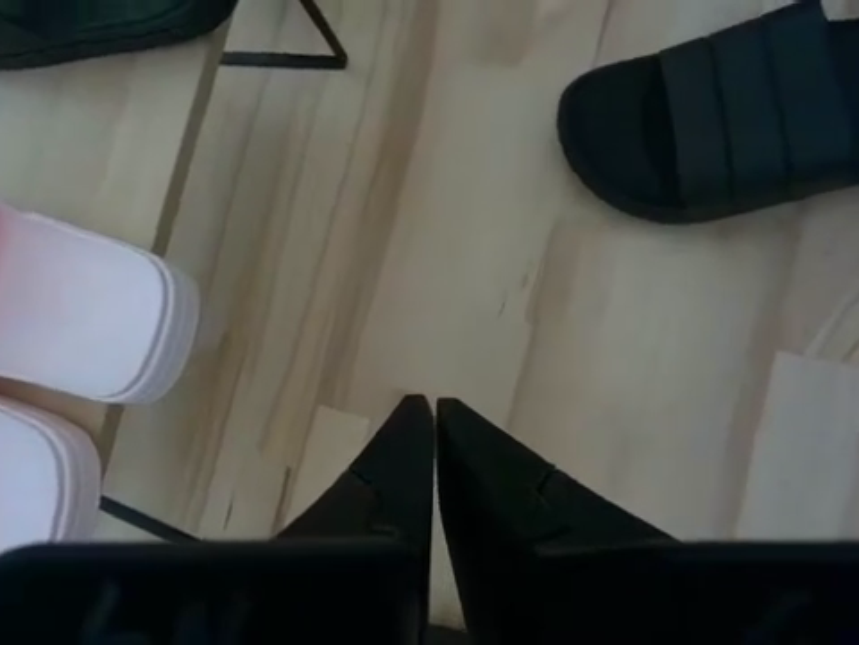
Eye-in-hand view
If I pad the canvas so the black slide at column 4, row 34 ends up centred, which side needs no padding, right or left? Right
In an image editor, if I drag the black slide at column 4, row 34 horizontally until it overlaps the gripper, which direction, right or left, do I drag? Right
